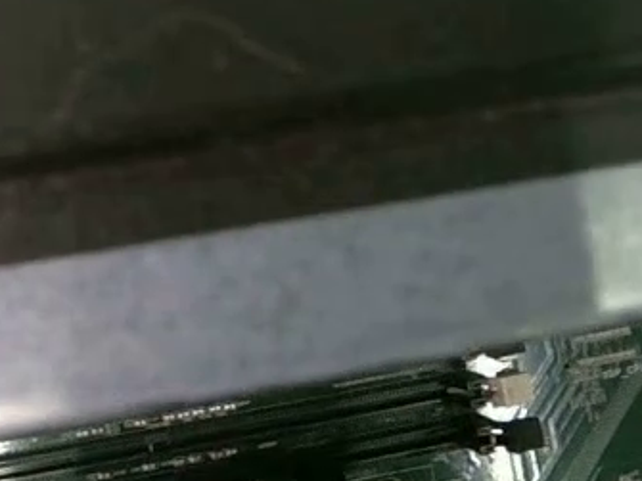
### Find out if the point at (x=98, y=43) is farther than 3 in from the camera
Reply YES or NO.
NO

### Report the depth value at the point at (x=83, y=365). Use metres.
0.030 m

